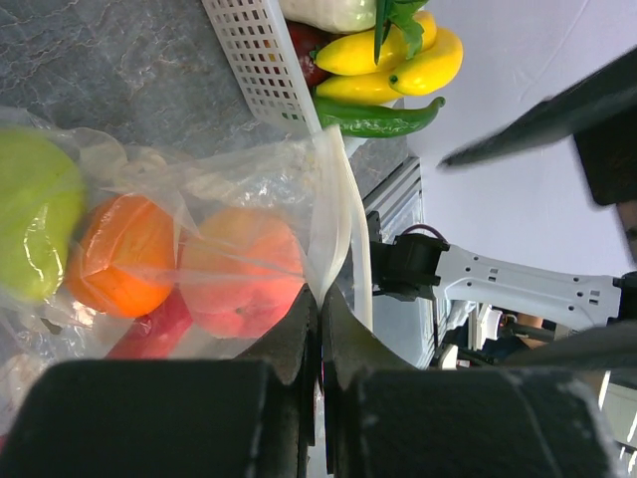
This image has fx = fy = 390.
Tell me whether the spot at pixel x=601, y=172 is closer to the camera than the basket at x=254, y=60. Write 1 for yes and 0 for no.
1
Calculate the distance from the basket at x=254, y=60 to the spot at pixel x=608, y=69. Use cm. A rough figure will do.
26 cm
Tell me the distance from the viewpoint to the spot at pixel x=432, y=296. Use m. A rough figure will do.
0.51 m
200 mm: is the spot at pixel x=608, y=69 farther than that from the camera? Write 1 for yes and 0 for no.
0
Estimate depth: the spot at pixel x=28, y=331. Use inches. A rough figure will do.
10 in
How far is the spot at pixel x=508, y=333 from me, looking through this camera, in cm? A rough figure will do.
143 cm
